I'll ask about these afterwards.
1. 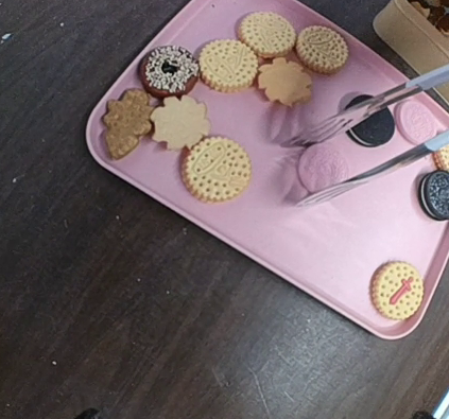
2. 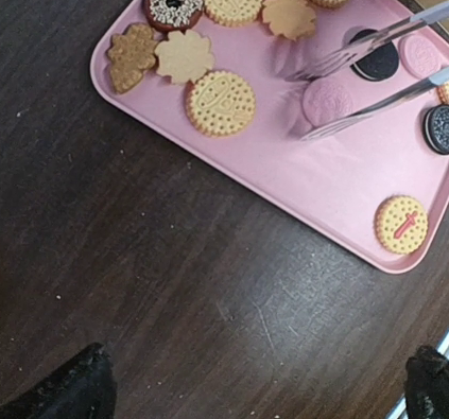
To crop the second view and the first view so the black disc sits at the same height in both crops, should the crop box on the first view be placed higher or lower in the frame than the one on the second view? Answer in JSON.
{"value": "lower"}
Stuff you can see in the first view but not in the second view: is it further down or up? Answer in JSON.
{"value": "up"}
